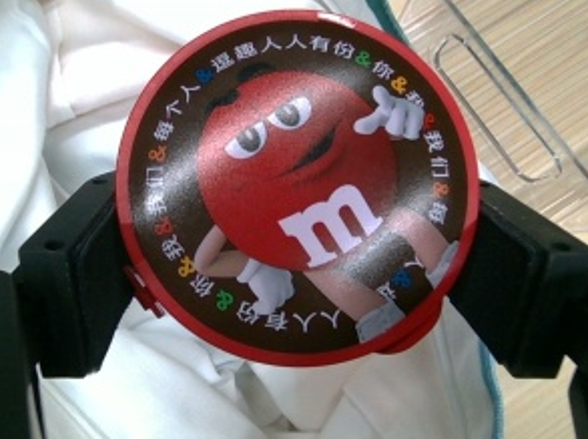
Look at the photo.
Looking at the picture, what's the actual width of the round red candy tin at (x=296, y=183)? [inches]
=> ~2.7 inches
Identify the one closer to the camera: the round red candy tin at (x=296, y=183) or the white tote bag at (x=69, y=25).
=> The round red candy tin
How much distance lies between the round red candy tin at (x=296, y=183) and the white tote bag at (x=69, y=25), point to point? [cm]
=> ~24.7 centimeters
